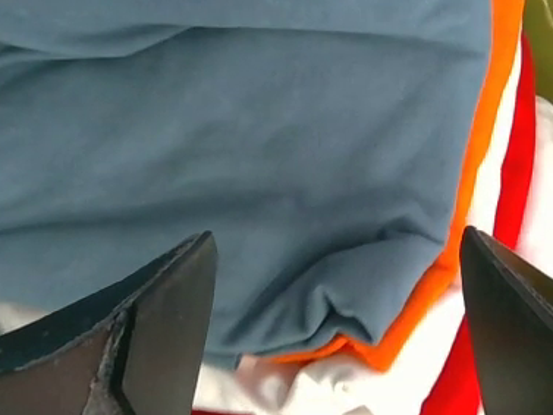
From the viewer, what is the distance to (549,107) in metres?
0.32

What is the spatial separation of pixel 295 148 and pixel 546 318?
130 mm

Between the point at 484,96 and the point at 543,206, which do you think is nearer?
the point at 484,96

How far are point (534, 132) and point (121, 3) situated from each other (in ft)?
0.70

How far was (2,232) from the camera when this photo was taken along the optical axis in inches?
7.64

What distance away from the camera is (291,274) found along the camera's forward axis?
198mm

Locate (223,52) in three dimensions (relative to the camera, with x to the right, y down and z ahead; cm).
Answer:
(-1.8, -5.3, 19.5)

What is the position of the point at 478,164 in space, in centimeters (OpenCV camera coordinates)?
(8.5, -1.8, 23.2)

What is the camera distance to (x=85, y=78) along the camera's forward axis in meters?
0.19

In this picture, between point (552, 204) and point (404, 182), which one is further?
point (552, 204)

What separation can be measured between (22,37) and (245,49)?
0.221ft

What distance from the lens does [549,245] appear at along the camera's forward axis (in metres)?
0.25

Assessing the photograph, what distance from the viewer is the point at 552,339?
0.261ft

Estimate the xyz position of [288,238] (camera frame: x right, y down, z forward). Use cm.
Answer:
(0.5, 1.0, 20.0)

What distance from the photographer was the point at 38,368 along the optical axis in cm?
7.0

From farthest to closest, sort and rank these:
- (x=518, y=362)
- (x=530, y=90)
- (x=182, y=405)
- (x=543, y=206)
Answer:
(x=530, y=90)
(x=543, y=206)
(x=182, y=405)
(x=518, y=362)

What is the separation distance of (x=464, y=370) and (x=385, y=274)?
0.172 feet

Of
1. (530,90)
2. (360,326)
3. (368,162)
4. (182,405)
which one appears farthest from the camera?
(530,90)

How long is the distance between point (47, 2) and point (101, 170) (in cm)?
5.6

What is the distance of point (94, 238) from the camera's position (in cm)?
19.8

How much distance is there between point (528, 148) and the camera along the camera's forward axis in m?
0.27

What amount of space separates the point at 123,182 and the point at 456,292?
127mm
